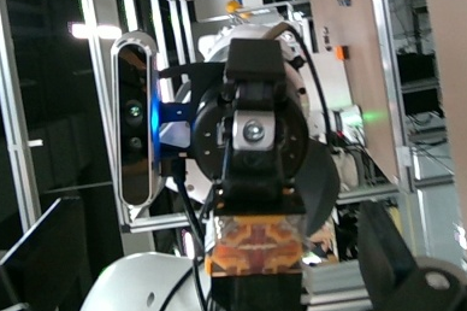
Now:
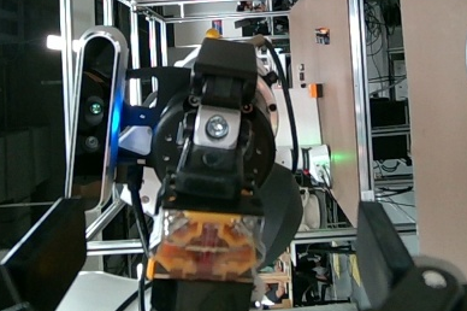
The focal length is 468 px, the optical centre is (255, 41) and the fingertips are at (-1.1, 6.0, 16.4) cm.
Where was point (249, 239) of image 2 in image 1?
[295, 234]
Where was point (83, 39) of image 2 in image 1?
[115, 45]
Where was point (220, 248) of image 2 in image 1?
[269, 245]
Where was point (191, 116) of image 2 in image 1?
[228, 120]
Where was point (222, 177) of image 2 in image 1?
[264, 181]
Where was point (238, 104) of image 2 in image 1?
[271, 105]
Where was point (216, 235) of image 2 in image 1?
[264, 234]
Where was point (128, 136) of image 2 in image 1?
[167, 131]
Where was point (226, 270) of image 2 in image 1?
[277, 264]
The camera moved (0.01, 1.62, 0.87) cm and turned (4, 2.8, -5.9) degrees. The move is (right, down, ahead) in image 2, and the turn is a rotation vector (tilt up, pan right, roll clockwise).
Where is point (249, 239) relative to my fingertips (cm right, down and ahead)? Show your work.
Match in image 1: (295, 234)
Lens distortion: small
With the camera's turn undone = (295, 234) rotated by (-4, -2.8, 5.9) degrees = (251, 275)
Parallax in y = 275 - 239 = 36 px
Pixels from centre = 275 - 41 = 234 px
Depth = (focal length × move down - pixels from centre × move ahead) / parallax = (468 × 1.62 - 234 × 0.87) / 36 = (758.16 - 203.58) / 36 = 554.58 / 36 = 15.4 cm
Right of the camera = (x - centre x) × depth / focal length = (249 - 255) × 15.4 / 468 = -0.2 cm
Down from the camera = (y - centre y) × depth / focal length = (239 - 41) × 15.4 / 468 = 6.5 cm
Offset = (right, down, depth) - fingertips = (-0.2, 6.5, 15.4) - (-1.1, 6.0, 16.4) = (0.9, 0.5, -1.0) cm
Between the fingers? yes
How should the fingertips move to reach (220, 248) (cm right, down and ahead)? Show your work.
Match in image 1: (269, 245)
Lens distortion: small
With the camera's turn undone = (269, 245) rotated by (-4, -2.8, 5.9) degrees = (223, 284)
Parallax in y = 284 - 248 = 36 px
Pixels from centre = 284 - 41 = 243 px
Depth = (focal length × move down - pixels from centre × move ahead) / parallax = (468 × 1.62 - 243 × 0.87) / 36 = (758.16 - 211.41) / 36 = 546.75 / 36 = 15.2 cm
Right of the camera = (x - centre x) × depth / focal length = (220 - 255) × 15.2 / 468 = -1.1 cm
Down from the camera = (y - centre y) × depth / focal length = (248 - 41) × 15.2 / 468 = 6.7 cm
Offset = (right, down, depth) - fingertips = (-1.1, 6.7, 15.2) - (-1.1, 6.0, 16.4) = (0.0, 0.7, -1.2) cm
Between the fingers? yes
